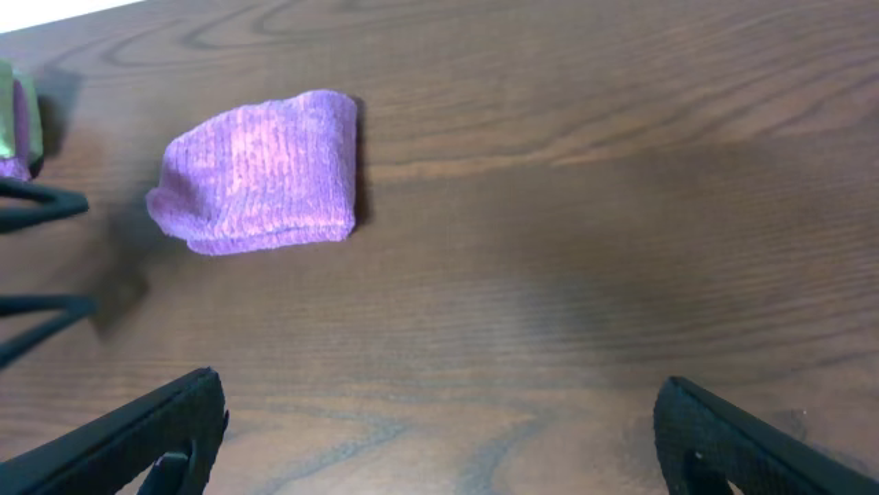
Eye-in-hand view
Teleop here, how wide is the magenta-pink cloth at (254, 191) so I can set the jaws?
0.158 m
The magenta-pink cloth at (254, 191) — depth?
0.338 m
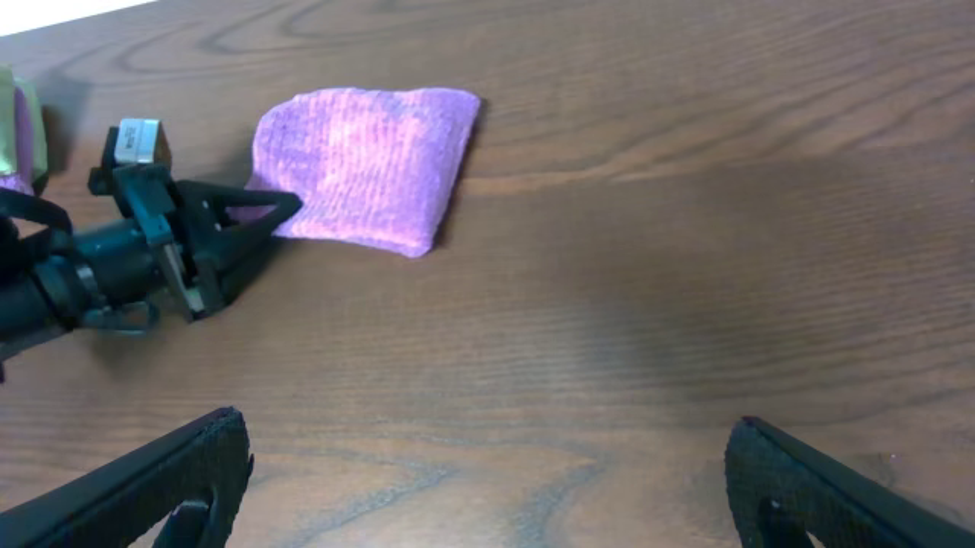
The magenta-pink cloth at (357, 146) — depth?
0.361 m
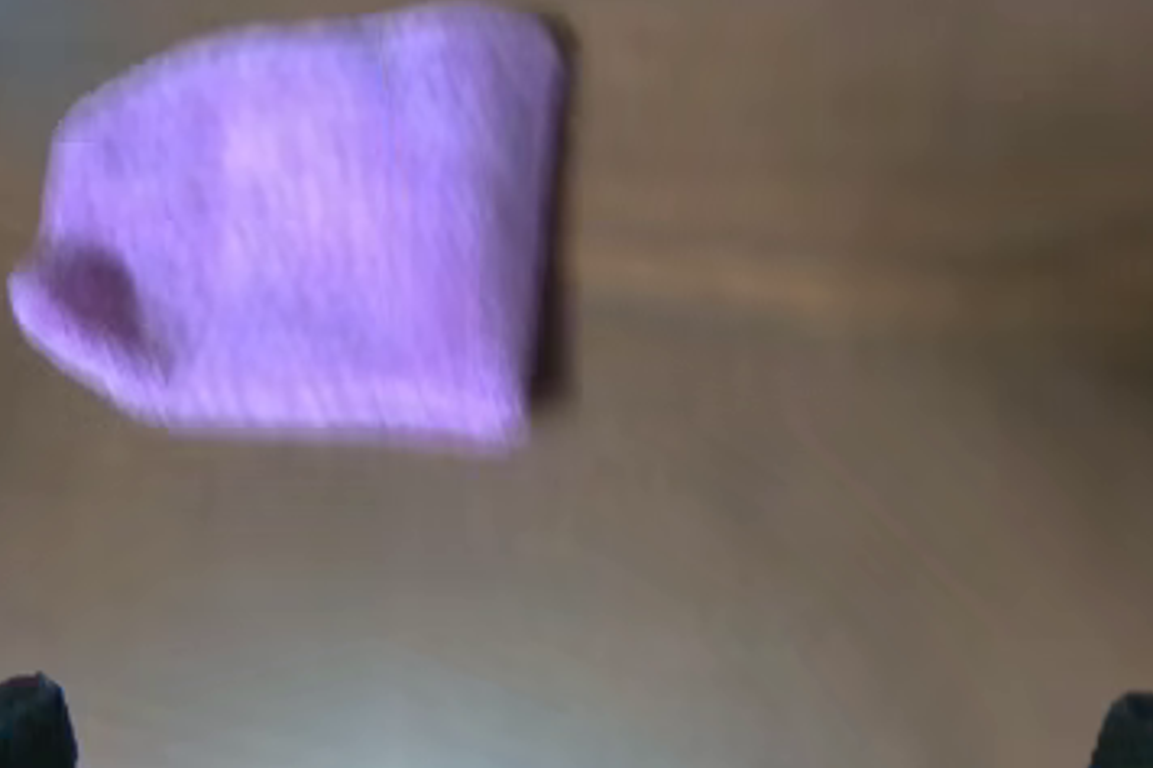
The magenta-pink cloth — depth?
0.316 m
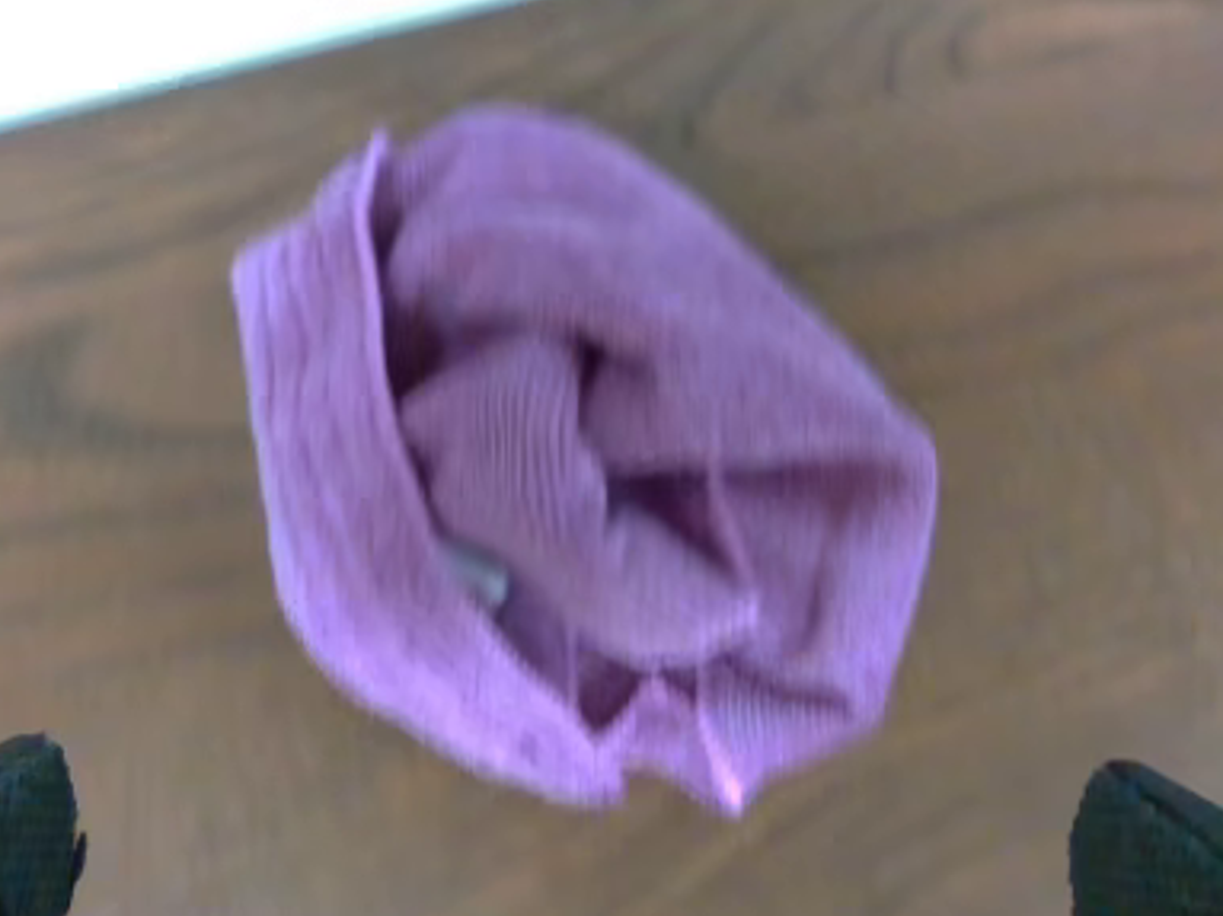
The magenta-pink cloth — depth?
0.185 m
